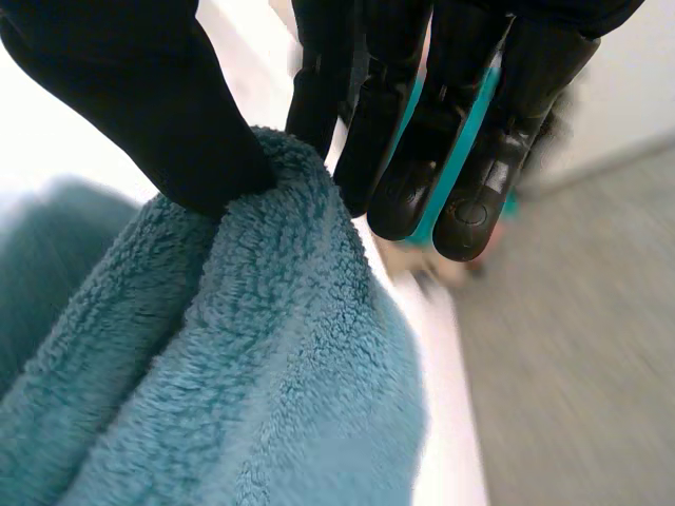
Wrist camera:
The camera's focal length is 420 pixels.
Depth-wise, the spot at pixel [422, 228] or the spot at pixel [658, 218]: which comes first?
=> spot at pixel [422, 228]
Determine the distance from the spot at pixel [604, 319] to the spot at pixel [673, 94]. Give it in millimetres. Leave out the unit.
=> 411
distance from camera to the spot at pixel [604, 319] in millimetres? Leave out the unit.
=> 640
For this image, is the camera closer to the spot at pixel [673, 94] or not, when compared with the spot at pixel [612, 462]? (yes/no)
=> No.
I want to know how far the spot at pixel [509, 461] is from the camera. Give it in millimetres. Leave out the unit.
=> 608
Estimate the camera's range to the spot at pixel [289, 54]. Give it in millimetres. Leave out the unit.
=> 555
